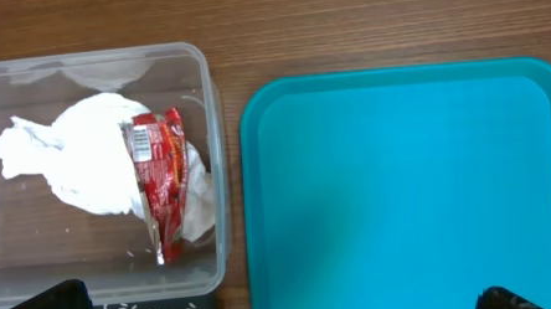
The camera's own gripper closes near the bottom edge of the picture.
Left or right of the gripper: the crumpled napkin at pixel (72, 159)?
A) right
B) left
B)

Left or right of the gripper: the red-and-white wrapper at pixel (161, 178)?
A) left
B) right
A)

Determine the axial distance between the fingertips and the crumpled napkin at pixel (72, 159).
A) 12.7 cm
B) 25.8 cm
B)

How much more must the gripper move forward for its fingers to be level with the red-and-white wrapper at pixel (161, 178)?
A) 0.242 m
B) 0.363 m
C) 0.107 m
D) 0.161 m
A)

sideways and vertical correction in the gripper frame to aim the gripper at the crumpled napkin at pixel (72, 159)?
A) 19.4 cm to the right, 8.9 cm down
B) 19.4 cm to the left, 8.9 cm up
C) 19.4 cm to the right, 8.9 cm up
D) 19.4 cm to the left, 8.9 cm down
D)

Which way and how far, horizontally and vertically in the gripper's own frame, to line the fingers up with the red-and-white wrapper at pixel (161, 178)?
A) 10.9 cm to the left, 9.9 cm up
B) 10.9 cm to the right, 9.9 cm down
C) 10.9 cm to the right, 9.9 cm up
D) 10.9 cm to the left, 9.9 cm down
D)

